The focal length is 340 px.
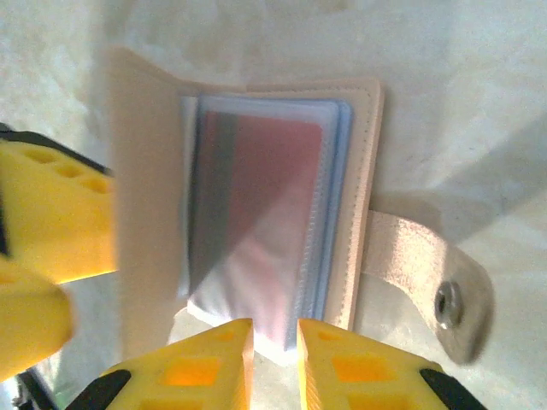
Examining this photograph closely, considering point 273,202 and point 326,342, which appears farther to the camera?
point 273,202

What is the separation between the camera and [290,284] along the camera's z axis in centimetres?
12.3

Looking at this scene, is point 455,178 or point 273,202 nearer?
point 455,178

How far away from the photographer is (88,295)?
0.262 m

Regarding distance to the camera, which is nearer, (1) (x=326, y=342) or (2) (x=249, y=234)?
(1) (x=326, y=342)

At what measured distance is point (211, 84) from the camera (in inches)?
6.05

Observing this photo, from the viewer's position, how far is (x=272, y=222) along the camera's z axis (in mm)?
124

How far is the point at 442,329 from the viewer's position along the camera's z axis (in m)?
0.102

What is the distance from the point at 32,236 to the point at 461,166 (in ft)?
0.475

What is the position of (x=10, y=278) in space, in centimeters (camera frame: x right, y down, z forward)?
(-5.6, 1.5, 7.1)

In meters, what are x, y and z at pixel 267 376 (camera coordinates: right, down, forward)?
(-0.003, 0.075, 0.150)

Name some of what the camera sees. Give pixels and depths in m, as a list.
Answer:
- card holder (367, 171): 0.112 m
- red credit card (265, 162): 0.122 m

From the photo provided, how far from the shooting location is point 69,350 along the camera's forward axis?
30.2 cm

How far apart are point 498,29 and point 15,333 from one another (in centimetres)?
13.3

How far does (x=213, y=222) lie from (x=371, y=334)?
0.240 feet

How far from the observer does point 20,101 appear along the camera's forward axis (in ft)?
1.026

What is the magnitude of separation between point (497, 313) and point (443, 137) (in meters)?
0.052

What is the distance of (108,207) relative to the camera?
0.115 metres
